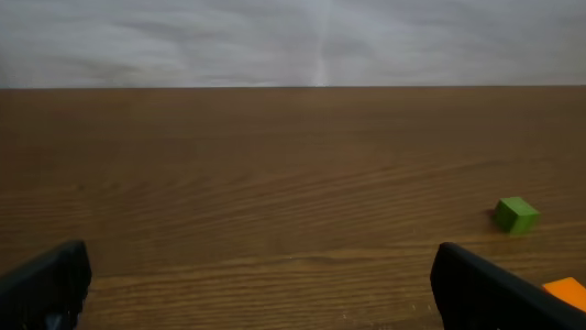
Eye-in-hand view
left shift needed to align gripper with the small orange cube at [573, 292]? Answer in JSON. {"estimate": false}
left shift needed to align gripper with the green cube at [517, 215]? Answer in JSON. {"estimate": false}
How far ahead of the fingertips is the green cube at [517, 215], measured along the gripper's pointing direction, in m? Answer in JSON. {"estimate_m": 0.232}
